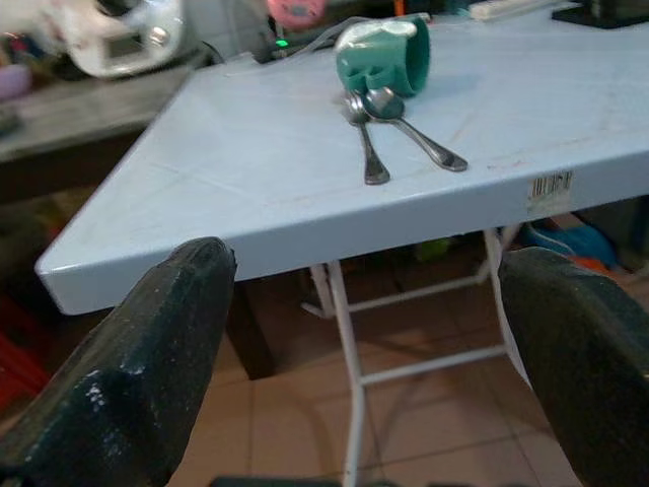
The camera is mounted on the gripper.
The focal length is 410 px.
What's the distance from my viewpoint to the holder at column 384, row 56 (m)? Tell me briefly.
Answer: Depth: 0.426 m.
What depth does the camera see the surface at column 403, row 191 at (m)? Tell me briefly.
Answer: Close to 0.285 m.
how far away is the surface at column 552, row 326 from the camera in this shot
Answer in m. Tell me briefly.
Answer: Roughly 0.079 m from the viewpoint.
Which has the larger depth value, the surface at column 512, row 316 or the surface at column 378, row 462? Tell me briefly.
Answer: The surface at column 378, row 462 is farther.
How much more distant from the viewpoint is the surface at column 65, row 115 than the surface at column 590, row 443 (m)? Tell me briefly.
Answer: Depth difference is 0.702 m.
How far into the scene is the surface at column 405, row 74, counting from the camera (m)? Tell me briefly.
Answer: About 0.424 m from the camera.
